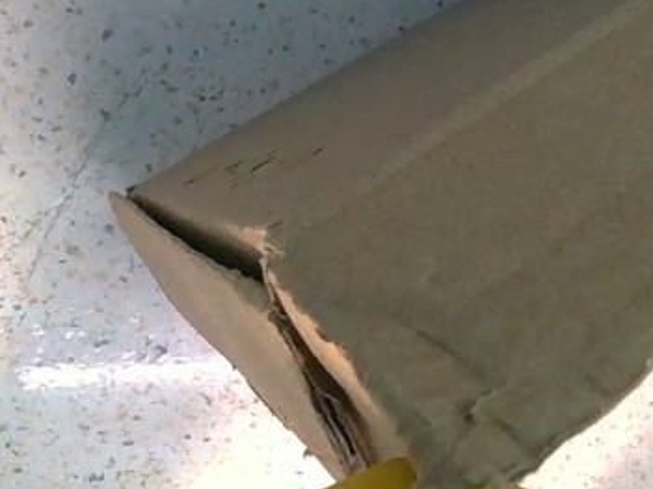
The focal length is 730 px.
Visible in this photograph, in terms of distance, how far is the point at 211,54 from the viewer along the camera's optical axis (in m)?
0.27

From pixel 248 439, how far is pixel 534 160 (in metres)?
0.25

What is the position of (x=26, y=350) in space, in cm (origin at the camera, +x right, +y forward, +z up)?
(-10.6, 27.3, -3.8)

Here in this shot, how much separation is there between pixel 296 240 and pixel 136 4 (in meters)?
0.18

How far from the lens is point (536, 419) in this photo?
0.226 feet

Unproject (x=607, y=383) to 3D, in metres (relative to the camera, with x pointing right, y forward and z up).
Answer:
(0.028, 0.070, -0.014)

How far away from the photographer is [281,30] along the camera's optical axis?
27.1 cm

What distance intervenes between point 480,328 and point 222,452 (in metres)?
0.26

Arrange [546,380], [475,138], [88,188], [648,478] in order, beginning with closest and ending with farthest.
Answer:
[546,380] < [475,138] < [88,188] < [648,478]

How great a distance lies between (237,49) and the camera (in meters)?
0.27

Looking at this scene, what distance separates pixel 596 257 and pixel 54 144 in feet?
0.71

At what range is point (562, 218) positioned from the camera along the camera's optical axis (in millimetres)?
88

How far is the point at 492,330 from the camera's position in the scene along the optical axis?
78 mm

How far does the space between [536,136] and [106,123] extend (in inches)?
7.54

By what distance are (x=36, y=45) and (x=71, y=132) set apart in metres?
0.03

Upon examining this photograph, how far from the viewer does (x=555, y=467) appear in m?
0.39

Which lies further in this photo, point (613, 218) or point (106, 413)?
point (106, 413)

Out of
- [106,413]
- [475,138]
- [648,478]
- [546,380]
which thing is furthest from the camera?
[648,478]

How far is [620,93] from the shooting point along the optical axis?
10.3cm

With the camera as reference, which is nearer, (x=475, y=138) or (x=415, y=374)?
(x=415, y=374)

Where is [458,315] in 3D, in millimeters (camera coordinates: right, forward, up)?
(15, 81, -8)

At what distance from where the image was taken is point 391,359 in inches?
3.09

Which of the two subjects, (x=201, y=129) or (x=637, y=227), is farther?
(x=201, y=129)
